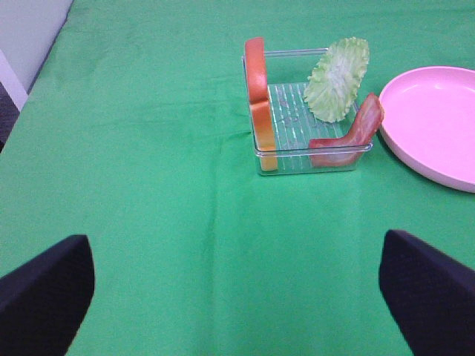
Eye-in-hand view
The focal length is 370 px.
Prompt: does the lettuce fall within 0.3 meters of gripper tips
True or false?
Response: False

